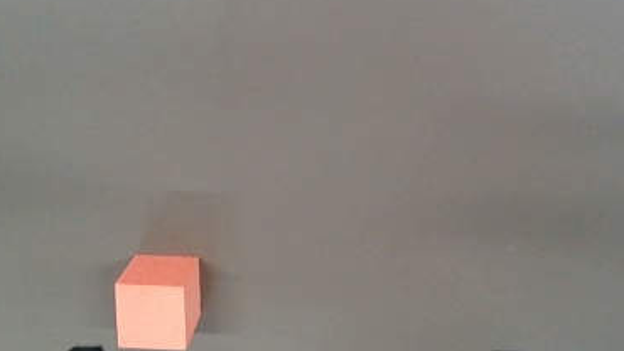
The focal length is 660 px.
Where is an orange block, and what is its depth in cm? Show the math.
Pixel: (157, 291)
Opposite edges: (157, 255), (157, 348)
Size in the image = 348 - 255 = 93 px
True size ~ 8.3 cm
Depth = focal length * true size / size in the image = 660 * 8.3 / 93 = 58.9 cm
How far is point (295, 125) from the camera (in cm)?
57.9
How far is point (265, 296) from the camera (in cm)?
62.3
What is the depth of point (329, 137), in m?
0.582
